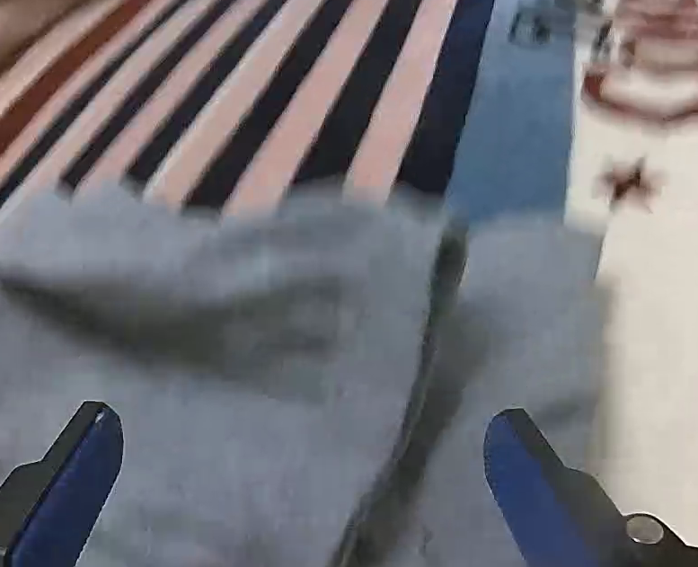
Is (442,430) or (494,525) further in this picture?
(442,430)

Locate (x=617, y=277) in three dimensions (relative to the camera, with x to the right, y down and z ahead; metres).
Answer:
(0.128, -0.002, 0.242)

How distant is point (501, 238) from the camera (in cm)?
22.3

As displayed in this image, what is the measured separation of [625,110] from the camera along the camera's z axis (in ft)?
1.001

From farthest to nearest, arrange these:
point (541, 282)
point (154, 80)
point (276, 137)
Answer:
1. point (154, 80)
2. point (276, 137)
3. point (541, 282)

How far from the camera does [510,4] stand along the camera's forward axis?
407mm

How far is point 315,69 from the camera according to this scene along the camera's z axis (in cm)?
40.4

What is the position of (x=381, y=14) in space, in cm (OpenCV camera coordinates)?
(3.1, -22.9, 43.7)

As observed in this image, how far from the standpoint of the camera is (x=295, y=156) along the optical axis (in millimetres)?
344

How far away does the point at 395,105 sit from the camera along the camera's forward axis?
356mm

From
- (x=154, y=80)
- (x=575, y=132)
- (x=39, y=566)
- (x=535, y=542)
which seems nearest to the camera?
(x=39, y=566)

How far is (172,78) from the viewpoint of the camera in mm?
447

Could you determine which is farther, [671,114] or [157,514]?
[671,114]

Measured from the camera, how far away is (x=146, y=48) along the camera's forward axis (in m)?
0.502

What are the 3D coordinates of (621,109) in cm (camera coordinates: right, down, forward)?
(17.3, -10.7, 30.6)

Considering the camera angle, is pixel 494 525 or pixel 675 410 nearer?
pixel 494 525

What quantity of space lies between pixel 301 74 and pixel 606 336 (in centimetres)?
29.6

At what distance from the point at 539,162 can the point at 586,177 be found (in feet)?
0.095

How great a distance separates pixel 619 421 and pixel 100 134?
424 mm

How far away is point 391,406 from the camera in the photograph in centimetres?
17.1

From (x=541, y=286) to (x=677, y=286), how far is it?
0.085 metres

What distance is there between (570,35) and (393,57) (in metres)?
0.139

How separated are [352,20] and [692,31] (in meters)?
0.286
